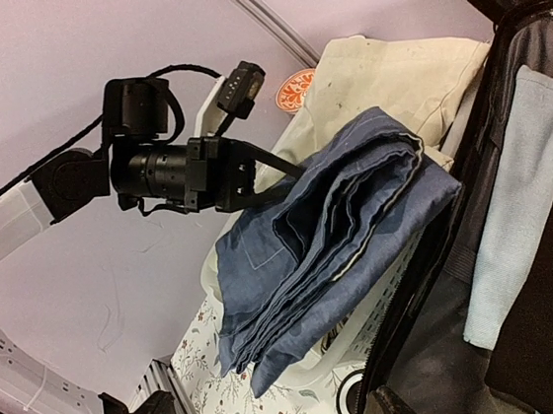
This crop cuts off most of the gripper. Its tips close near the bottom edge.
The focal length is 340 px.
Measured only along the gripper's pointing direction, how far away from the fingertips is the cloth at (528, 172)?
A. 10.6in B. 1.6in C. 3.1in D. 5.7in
D
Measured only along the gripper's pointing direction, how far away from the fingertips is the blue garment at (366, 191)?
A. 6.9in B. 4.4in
B
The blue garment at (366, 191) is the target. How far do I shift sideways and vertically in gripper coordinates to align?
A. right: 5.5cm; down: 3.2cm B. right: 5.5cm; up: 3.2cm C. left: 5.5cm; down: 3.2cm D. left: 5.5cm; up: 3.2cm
B
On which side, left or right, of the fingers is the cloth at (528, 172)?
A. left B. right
B
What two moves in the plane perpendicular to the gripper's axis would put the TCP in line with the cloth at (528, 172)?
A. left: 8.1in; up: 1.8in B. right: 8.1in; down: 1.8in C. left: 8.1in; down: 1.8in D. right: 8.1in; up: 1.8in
D
